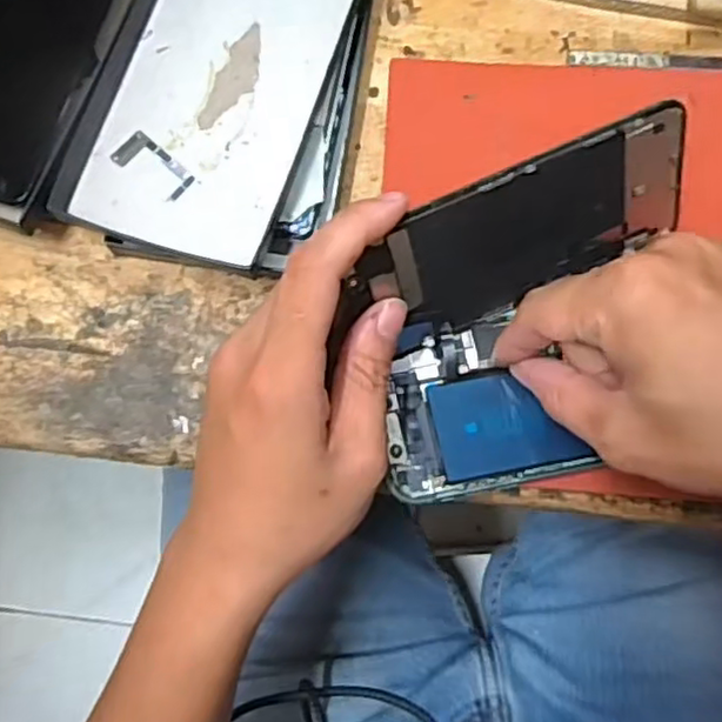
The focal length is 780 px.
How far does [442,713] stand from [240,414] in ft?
0.948

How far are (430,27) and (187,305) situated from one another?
0.186 metres

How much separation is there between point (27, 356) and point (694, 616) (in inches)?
16.08

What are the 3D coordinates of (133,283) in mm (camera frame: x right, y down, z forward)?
(-108, -36, 361)

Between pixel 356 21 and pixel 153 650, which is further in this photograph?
pixel 356 21

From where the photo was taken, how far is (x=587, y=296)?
0.270 meters

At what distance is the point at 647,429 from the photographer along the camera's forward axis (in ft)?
0.864

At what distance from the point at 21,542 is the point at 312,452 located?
871 mm

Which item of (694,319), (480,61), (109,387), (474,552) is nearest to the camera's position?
(694,319)

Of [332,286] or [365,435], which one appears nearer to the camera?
[332,286]

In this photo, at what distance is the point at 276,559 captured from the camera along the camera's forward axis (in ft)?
0.963

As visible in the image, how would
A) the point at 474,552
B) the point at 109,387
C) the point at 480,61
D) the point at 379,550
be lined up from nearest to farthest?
the point at 109,387, the point at 480,61, the point at 379,550, the point at 474,552

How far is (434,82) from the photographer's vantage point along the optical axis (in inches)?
15.02

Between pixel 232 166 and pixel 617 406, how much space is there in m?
0.198

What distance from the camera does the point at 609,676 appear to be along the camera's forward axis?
1.585 ft

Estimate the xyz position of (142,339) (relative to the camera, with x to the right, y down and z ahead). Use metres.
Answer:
(-0.101, -0.010, 0.356)

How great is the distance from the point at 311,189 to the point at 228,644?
0.199 meters

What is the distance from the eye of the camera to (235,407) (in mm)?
278

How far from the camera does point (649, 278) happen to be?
254 mm

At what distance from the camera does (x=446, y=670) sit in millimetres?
489

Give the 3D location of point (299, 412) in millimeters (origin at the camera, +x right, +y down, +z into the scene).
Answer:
(-22, 18, 273)

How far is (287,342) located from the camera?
0.269m
